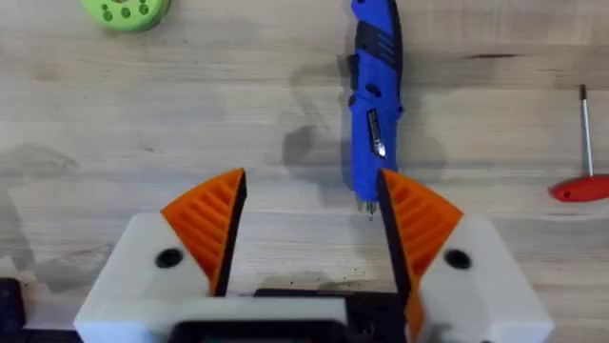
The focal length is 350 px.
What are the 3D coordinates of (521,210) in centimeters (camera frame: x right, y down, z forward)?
(24.4, 5.0, 39.8)

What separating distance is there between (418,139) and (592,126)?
186 mm

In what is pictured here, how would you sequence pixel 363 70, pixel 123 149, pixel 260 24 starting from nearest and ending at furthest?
pixel 363 70, pixel 260 24, pixel 123 149

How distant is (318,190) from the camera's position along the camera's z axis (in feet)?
1.315

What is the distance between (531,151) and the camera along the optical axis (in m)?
0.384

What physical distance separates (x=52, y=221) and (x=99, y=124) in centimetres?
13.8

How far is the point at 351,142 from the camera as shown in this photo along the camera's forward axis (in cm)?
38.8

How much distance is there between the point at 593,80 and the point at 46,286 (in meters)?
0.680

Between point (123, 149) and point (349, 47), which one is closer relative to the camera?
point (349, 47)

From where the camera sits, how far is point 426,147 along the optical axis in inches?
15.22

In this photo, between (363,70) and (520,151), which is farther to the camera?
(520,151)

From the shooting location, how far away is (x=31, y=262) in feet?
1.418

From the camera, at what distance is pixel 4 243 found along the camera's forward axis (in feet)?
1.404

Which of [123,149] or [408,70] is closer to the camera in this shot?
[408,70]

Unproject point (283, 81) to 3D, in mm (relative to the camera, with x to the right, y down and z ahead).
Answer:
(-28, -92, 377)

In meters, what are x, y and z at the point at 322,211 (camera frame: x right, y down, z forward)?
(0.016, 0.053, 0.406)

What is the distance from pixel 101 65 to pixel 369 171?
311 mm

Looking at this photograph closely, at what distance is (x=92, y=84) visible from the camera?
15.11 inches

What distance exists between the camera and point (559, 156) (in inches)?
15.11

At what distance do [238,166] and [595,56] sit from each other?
39.6 cm

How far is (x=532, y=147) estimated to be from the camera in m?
0.383

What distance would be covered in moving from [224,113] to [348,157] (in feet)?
0.483

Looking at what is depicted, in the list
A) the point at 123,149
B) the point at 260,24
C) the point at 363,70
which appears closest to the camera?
the point at 363,70
